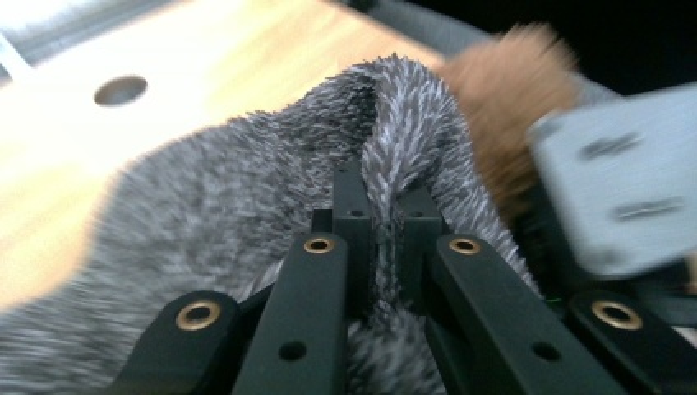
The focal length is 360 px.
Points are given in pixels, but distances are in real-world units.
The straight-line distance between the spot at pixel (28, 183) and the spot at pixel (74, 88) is 11.0 cm.
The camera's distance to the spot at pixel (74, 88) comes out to 33.3 cm.
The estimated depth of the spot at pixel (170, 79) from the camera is 34.4 cm.
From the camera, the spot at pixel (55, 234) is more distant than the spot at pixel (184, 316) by 19.0 cm.
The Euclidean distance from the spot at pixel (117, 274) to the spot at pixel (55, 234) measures 16.7 cm.
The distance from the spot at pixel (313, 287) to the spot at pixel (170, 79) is 35.0 cm.
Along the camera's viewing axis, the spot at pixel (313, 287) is 6.5 cm out.
